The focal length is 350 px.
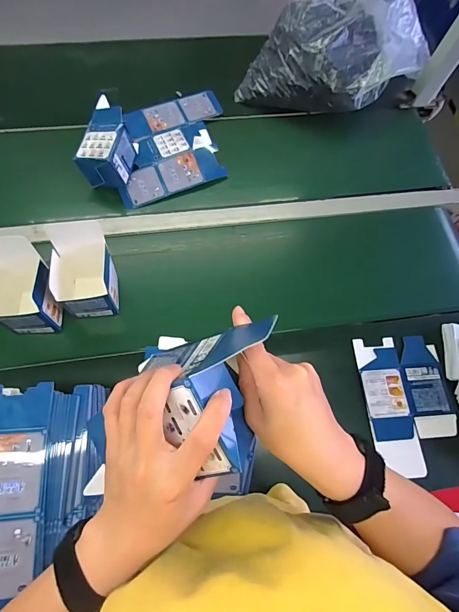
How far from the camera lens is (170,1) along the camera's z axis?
2.029 meters

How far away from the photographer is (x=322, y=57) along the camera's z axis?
2.392 ft

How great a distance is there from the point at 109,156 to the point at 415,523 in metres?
0.688

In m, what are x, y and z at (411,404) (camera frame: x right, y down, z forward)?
(0.318, 0.173, 0.629)

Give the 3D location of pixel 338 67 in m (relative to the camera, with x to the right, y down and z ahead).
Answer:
(0.226, -0.500, 0.739)

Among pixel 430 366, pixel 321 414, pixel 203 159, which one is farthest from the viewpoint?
pixel 203 159

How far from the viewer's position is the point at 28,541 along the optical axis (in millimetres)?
369

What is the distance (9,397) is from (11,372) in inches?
7.19

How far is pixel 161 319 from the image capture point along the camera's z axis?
0.698 metres

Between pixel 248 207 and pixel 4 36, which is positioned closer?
pixel 248 207

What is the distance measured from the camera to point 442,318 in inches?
27.24

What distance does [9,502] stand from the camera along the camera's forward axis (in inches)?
14.74

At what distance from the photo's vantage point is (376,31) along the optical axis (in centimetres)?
75.6

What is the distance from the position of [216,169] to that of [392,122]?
494 millimetres

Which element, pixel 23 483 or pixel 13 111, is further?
pixel 13 111

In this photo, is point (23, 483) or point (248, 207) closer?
point (23, 483)

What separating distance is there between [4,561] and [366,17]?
108.0 cm

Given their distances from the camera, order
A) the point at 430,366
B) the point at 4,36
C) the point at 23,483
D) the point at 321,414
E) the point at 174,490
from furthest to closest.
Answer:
the point at 4,36
the point at 430,366
the point at 23,483
the point at 321,414
the point at 174,490

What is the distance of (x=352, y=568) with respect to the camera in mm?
219

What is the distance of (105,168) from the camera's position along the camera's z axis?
0.662m

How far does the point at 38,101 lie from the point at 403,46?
2.678 feet

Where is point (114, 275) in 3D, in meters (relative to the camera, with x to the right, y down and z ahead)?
(-0.206, -0.054, 0.604)

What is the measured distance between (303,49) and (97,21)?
200.3 centimetres
